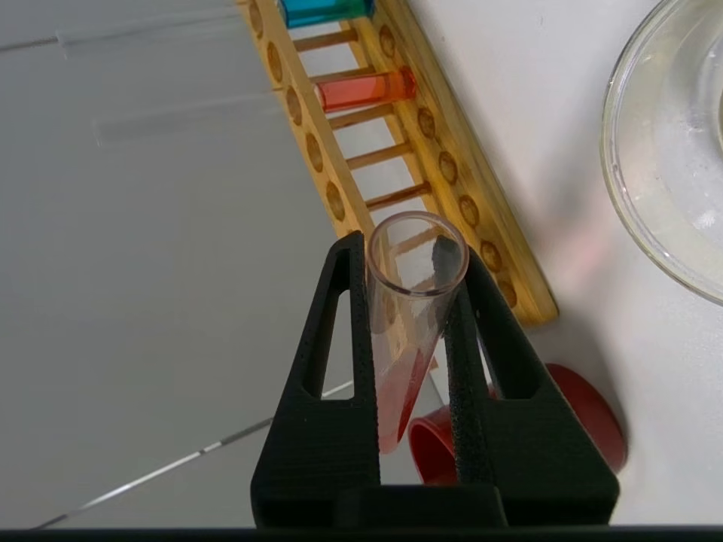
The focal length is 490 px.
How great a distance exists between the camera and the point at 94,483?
378 millimetres

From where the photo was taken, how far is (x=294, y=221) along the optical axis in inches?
18.36

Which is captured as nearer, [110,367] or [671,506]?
[671,506]

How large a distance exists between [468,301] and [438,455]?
202 millimetres

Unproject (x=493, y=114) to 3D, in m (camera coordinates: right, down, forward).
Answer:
(0.069, -0.081, 0.252)

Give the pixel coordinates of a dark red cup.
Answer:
(589, 421)

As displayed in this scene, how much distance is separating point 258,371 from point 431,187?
0.229 metres

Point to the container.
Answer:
(645, 210)

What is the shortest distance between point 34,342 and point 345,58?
1.109 feet

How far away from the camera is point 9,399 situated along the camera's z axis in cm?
37.5

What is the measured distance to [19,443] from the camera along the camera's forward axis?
0.371 metres

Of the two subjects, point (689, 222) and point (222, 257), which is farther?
point (222, 257)

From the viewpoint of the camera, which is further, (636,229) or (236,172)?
(236,172)

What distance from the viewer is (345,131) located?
0.441m

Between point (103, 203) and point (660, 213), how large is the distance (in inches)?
16.48

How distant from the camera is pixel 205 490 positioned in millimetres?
397

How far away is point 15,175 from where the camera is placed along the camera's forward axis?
0.410 meters

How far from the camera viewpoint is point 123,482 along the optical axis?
383 millimetres

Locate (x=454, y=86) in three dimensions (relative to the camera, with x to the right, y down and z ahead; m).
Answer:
(0.053, -0.105, 0.274)
